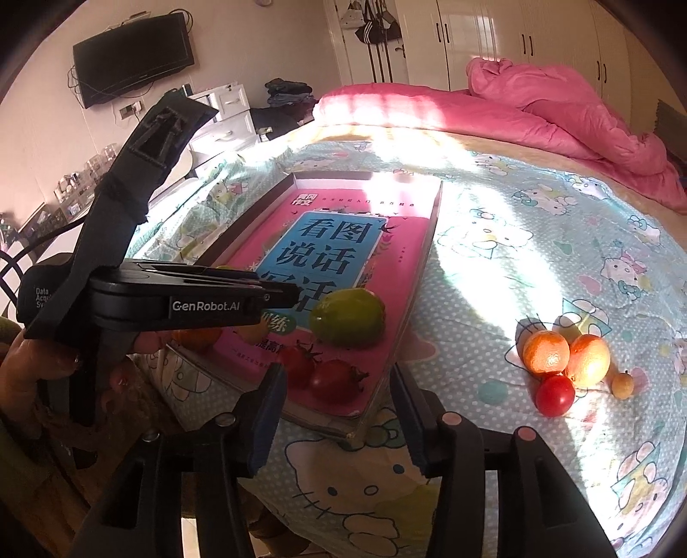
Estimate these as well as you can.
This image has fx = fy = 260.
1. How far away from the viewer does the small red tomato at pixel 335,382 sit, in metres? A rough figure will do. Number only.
0.15
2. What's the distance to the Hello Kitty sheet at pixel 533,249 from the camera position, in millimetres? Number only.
235
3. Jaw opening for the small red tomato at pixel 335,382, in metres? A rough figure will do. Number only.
0.03
